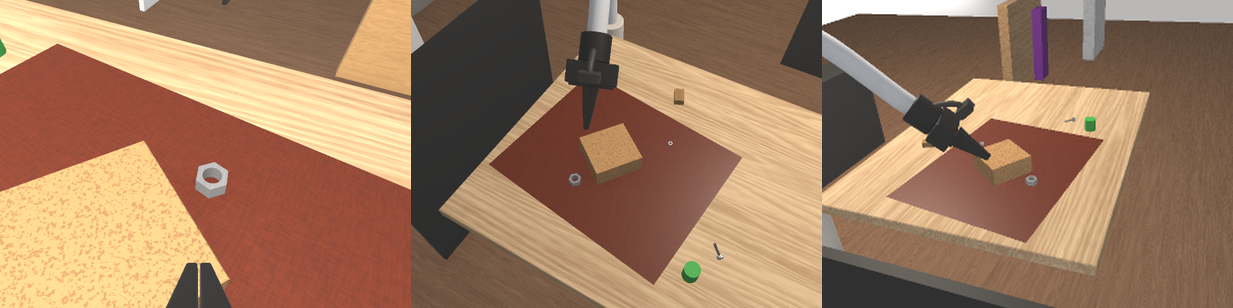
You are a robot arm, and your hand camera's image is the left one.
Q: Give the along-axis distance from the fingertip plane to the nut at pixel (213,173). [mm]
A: Approximately 128 mm.
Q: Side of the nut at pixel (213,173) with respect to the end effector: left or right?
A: It's right for the nut at pixel (213,173).
